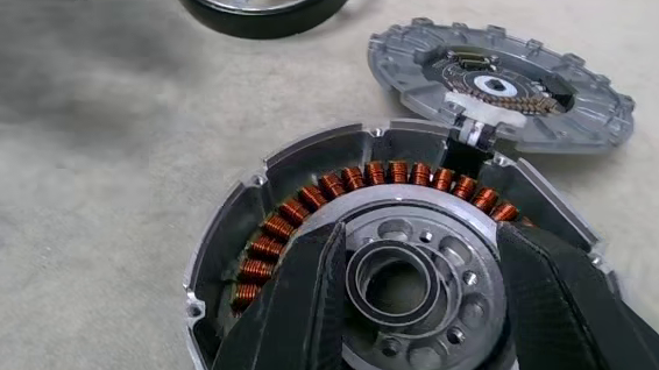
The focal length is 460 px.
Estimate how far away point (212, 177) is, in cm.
14.3
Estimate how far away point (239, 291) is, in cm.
10.0
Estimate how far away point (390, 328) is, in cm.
9.6
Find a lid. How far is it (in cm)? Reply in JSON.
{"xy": [495, 85], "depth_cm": 16.1}
